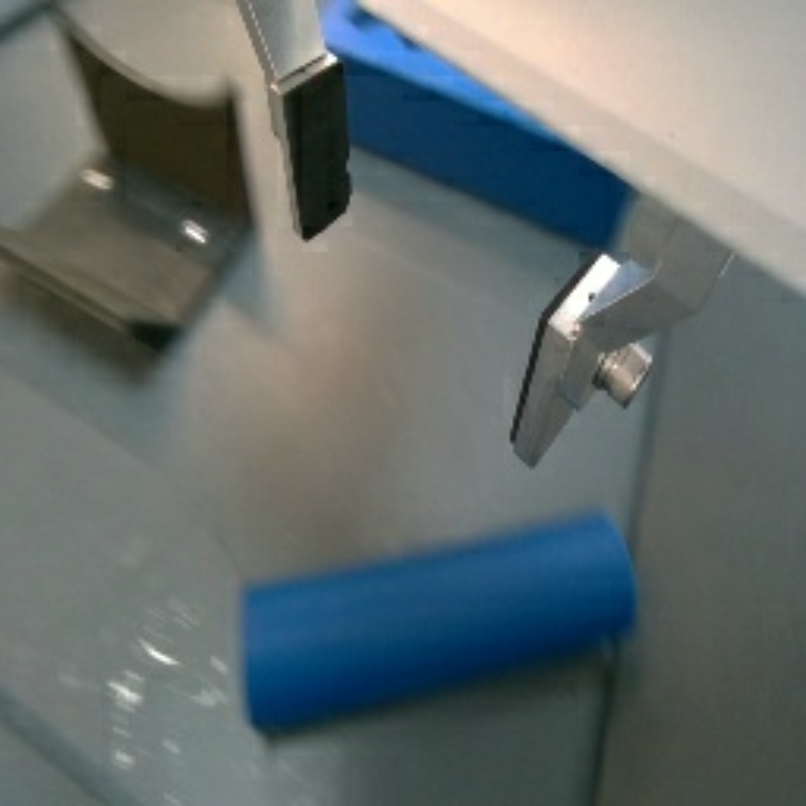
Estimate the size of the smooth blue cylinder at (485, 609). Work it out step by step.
Physical span: about 14.7 cm
Opposite edges: (247, 662), (635, 577)
Span in pixels = sqrt((635 - 247)^2 + (662 - 577)^2) = 397 px
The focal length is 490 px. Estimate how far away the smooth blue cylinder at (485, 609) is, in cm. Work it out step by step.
Distance = focal length * physical span / span in pixels = 490 * 14.7 / 397 = 18.1 cm
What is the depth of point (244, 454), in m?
0.24
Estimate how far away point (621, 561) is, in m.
0.19
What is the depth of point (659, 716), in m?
0.18
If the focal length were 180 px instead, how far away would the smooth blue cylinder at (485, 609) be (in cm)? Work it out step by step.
Distance = focal length * physical span / span in pixels = 180 * 14.7 / 397 = 6.7 cm
